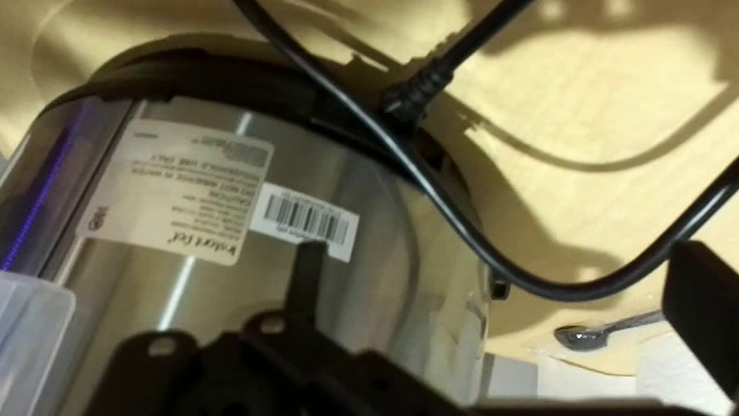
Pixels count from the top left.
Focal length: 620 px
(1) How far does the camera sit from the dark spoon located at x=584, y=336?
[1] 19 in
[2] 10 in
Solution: 1
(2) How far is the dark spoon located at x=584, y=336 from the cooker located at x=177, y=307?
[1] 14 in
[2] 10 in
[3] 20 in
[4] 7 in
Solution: 1
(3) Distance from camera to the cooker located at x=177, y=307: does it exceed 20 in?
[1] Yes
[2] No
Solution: 2
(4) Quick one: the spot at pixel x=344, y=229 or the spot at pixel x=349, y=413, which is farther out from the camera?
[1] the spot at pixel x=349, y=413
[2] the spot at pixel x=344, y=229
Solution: 2
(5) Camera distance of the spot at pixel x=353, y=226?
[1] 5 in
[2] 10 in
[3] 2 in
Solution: 2
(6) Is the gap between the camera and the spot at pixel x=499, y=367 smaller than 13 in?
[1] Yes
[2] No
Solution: 2
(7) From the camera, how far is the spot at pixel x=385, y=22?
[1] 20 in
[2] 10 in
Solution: 2
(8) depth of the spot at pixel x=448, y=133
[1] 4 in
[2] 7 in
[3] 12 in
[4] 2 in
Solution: 3
